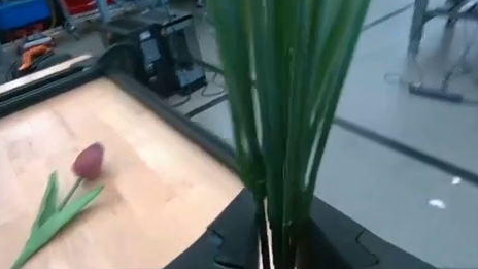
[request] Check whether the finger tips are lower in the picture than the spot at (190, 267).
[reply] No.
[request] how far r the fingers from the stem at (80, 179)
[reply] 0.374 m.
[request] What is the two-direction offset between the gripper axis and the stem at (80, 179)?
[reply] Left: 0.212 m / down: 0.132 m.
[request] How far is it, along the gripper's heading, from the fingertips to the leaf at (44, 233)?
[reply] 0.200 m.
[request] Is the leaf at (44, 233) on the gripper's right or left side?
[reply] Left.
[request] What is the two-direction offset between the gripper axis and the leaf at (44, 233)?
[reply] Left: 0.219 m / down: 0.156 m.
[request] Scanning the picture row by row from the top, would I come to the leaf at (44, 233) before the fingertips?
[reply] No.
